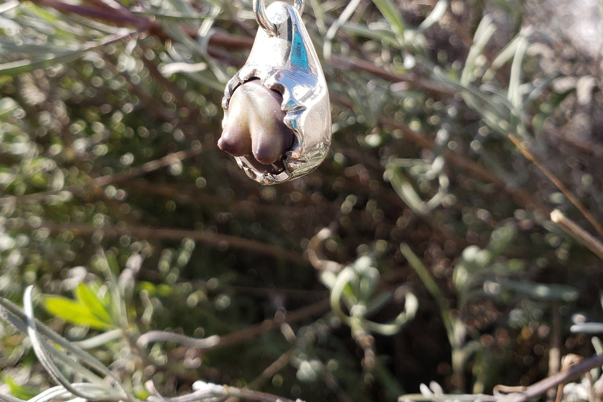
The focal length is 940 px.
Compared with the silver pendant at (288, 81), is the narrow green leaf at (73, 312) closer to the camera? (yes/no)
no
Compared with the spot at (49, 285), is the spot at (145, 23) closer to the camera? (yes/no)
yes
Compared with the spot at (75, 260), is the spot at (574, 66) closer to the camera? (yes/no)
yes
